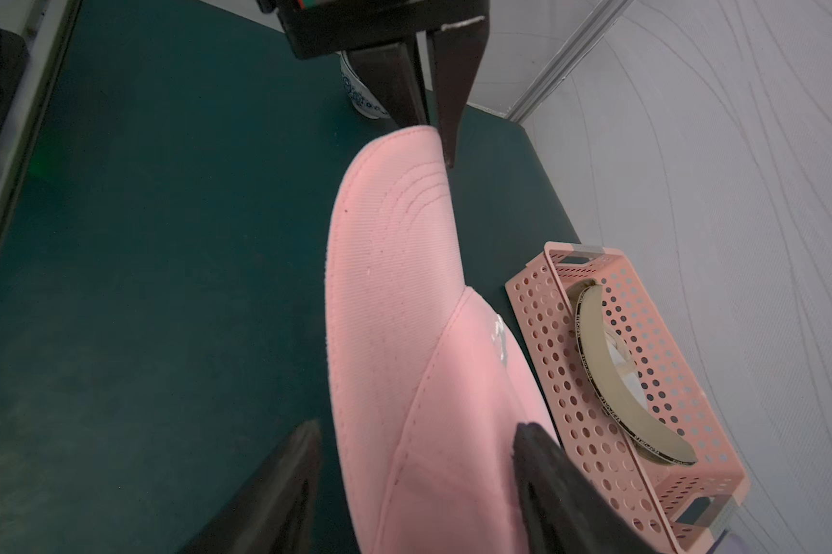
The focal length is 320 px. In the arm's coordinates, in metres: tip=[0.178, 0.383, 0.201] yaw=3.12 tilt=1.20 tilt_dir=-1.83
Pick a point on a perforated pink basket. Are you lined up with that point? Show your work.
Perforated pink basket: pixel (649, 492)
Where the gripper would land, going straight down: (270, 492)
Error right in the image ≈ 0.327 m
Error up in the image ≈ 0.008 m
Image right, in the arm's axes = (cos(yaw), sin(yaw)) = (cos(3.12), sin(3.12)) = (-1.000, 0.022)
Image up, in the arm's axes = (-sin(yaw), cos(yaw)) = (-0.022, -1.000)
Move = error right · image right + error up · image up = 0.327 · (-1.000, 0.022) + 0.008 · (-0.022, -1.000) = (-0.327, -0.001) m
Target = tip + move = (0.178, 0.383) + (-0.327, -0.001) = (-0.149, 0.382) m
Length of the move = √((-0.327)² + (-0.001)²) = 0.327 m
Lined up (within 0.02 m)? 0.327 ≥ 0.02, so no
